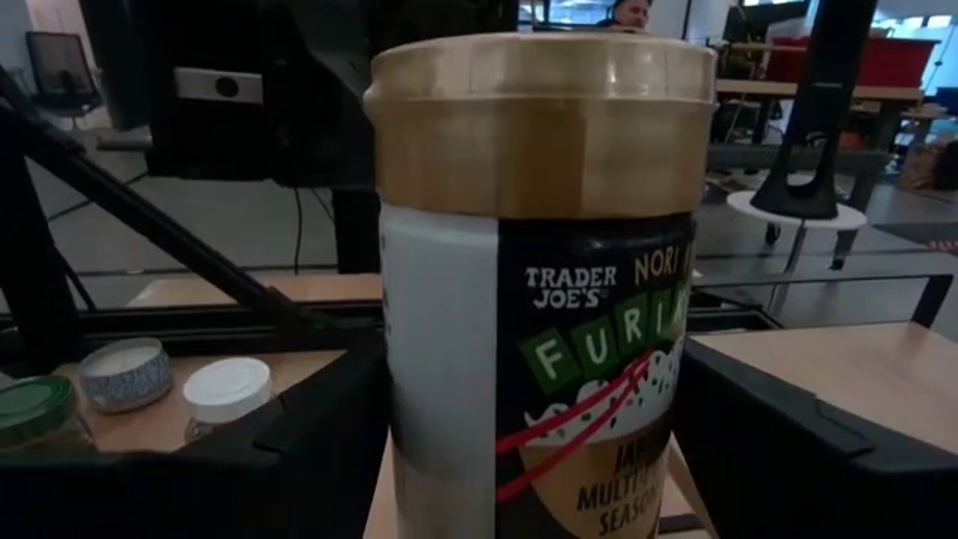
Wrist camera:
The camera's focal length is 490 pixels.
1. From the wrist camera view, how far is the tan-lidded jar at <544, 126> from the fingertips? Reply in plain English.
The straight-line distance between the gripper tips and the tan-lidded jar at <544, 126> is 5.7 cm.
